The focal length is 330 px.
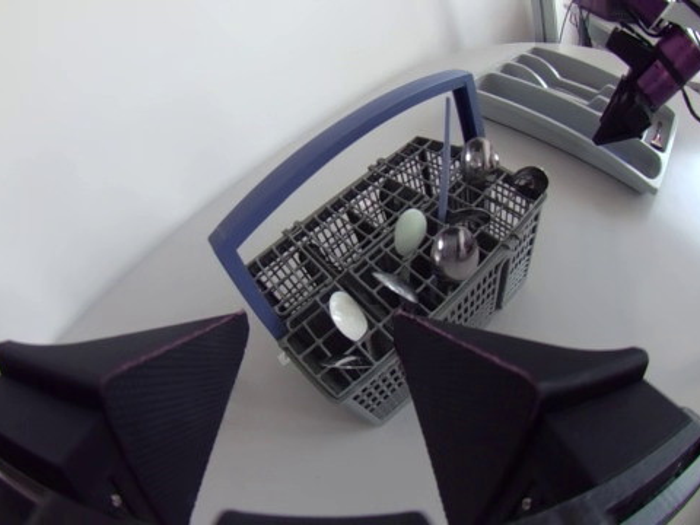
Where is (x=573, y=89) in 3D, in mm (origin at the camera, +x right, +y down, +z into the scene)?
(432, -309, 453)

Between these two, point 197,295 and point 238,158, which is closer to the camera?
point 197,295

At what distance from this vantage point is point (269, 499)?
0.248 metres

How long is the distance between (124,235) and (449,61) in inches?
32.55

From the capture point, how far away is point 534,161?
1.328 feet

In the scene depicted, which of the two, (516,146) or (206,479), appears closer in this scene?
(206,479)

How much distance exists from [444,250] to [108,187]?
0.556 meters

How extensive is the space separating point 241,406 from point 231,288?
0.565 ft

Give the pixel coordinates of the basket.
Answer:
(372, 393)

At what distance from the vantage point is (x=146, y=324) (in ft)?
1.432

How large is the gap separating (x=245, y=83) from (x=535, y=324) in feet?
1.916

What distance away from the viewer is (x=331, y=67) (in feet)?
1.976

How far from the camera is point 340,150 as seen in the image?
0.168m

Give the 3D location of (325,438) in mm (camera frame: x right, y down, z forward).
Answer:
(-19, 165, 278)

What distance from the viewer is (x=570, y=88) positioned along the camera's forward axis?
458 millimetres

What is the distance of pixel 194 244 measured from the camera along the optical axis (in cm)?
52.0

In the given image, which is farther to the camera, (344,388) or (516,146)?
(516,146)

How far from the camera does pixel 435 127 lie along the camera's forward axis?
0.520 metres
